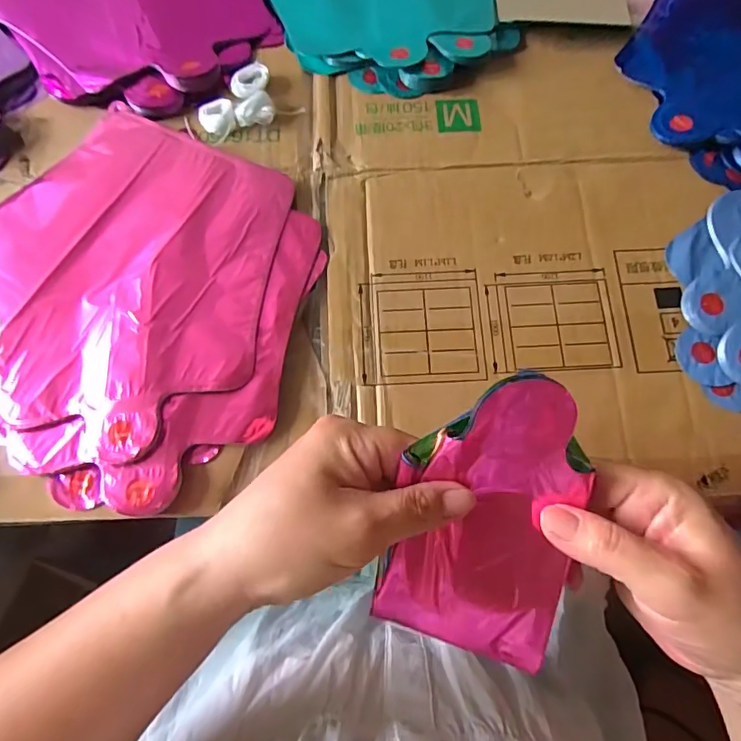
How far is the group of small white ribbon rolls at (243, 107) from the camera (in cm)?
38.8
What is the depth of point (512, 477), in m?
0.213
